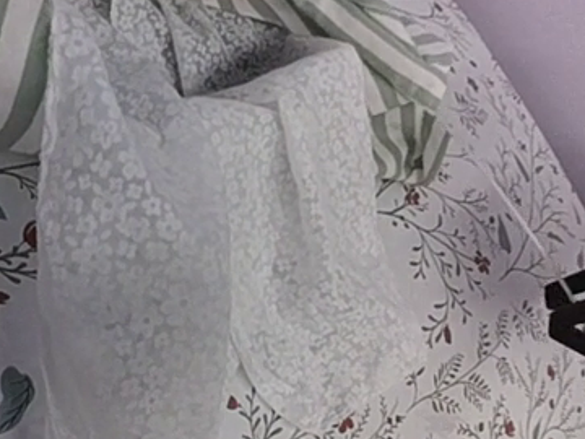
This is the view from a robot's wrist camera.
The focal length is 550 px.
In terms of distance from the camera, does the point at (69, 317) exceed the point at (535, 90)?
A. Yes
B. No
B. No

From the point at (121, 226), how far is the point at (348, 176)?
A. 11.2 inches
B. 5.8 inches
C. 21.6 inches
B. 5.8 inches

What's the depth of the point at (411, 187) in this frame?
A. 7.2 inches
B. 3.6 inches
C. 14.3 inches
C. 14.3 inches

For this image, determine the depth of the point at (65, 124).
A. 10.8 inches
B. 5.5 inches
B. 5.5 inches

How far from the camera would you say the point at (364, 194) is?
A. 11.1 inches
B. 18.9 inches
A. 11.1 inches

Which object lies further away from the lens, the point at (348, 176) or the point at (121, 226)?
A. the point at (121, 226)
B. the point at (348, 176)
B. the point at (348, 176)

Estimate how far the point at (69, 317) lies from the point at (65, 124) in the physical scene.
A. 3.5 inches
B. 2.2 inches
B. 2.2 inches

